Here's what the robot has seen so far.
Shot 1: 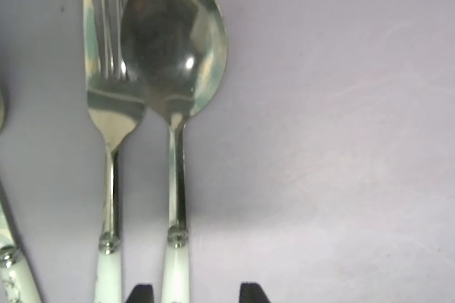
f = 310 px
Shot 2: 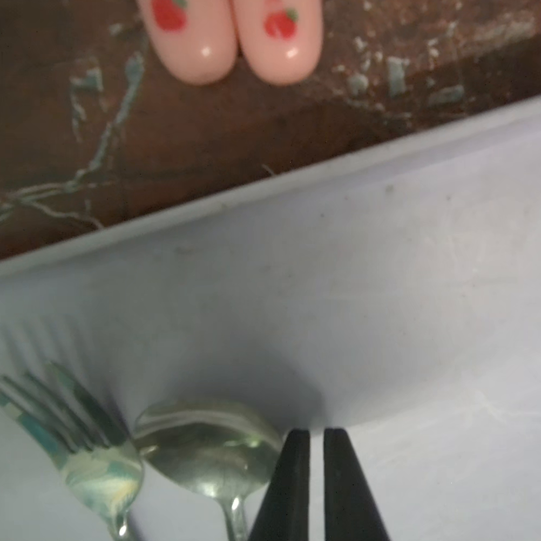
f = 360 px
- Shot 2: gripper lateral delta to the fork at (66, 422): Left: 6.6 cm.
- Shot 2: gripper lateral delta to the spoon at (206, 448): Left: 2.8 cm.
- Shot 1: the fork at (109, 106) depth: 11.8 cm.
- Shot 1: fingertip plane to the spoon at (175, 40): 3.6 cm.
